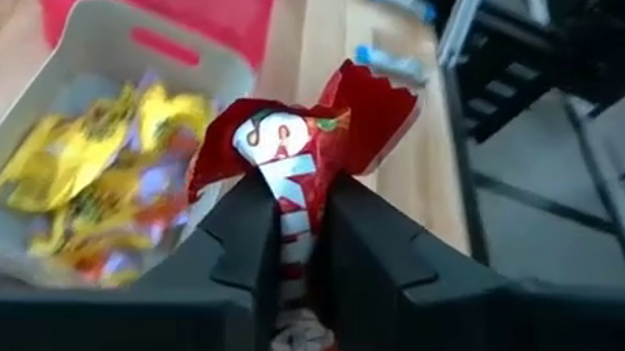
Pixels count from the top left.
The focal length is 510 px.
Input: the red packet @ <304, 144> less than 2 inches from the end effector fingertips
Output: yep
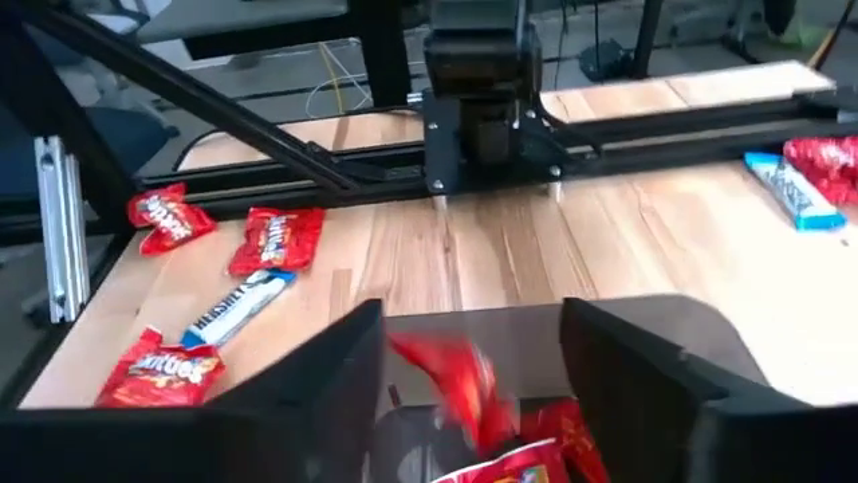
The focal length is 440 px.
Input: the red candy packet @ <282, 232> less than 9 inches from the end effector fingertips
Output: nope
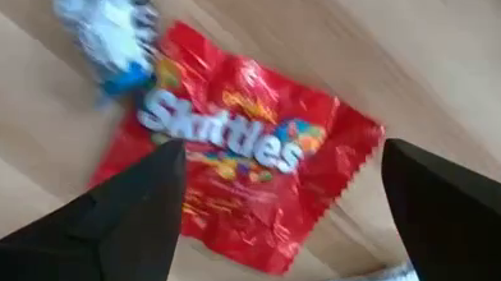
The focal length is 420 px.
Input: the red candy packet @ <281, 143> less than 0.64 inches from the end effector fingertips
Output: nope
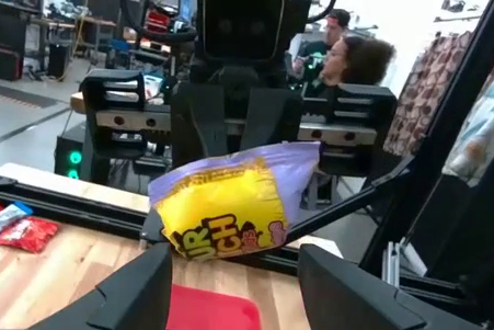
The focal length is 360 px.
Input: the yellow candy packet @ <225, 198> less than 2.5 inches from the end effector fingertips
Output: yep
